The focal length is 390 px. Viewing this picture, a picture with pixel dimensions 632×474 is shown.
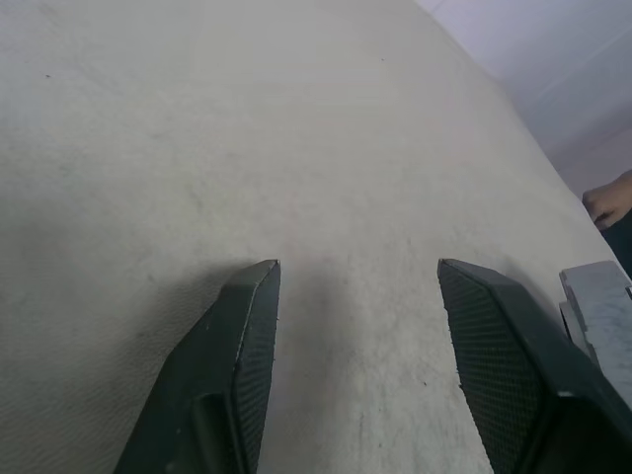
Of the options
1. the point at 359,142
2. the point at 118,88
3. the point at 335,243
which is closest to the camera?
the point at 118,88

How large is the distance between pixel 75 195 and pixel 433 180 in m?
0.196

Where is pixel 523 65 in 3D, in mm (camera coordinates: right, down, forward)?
(457, -382, 840)

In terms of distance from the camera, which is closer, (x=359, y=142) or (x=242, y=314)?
(x=242, y=314)

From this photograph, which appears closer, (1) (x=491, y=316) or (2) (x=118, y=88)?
(1) (x=491, y=316)

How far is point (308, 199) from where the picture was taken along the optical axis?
14.3 centimetres

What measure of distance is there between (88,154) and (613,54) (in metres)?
1.125

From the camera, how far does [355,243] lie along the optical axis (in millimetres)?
149

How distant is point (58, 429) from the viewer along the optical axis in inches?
2.57

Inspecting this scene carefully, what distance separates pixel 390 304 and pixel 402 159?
0.107 meters

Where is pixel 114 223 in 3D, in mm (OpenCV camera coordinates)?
(-46, -4, 90)

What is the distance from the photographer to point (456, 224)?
22.4 centimetres

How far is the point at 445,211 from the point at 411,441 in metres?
0.140

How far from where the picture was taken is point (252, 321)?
0.079 metres

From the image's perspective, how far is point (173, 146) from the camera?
114mm

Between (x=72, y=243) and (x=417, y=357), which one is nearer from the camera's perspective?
(x=72, y=243)

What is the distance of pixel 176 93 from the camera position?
0.413ft

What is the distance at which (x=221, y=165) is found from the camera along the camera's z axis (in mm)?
122

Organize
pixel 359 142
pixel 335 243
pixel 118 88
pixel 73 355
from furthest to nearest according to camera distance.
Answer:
pixel 359 142 > pixel 335 243 > pixel 118 88 > pixel 73 355

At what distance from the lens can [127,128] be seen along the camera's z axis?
0.349 feet

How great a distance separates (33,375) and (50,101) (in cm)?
6.7

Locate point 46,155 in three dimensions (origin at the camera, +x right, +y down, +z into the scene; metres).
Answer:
(-0.061, -0.019, 0.088)

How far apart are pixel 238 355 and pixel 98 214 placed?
0.162 ft
